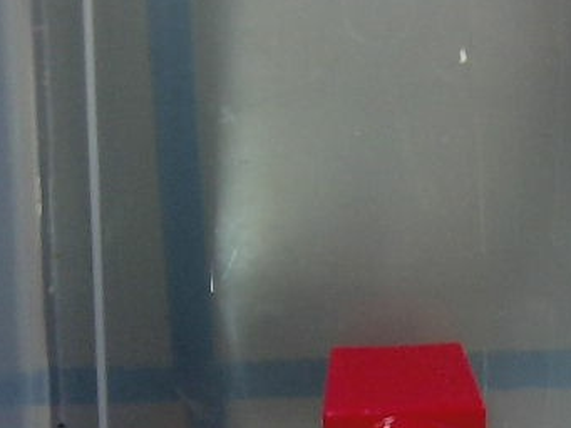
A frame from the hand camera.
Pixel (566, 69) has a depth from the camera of 17 cm.
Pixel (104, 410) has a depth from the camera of 20 cm.
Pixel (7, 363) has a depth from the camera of 19 cm.
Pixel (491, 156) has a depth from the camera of 18 cm.
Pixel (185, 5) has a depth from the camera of 18 cm.
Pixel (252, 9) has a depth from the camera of 18 cm.
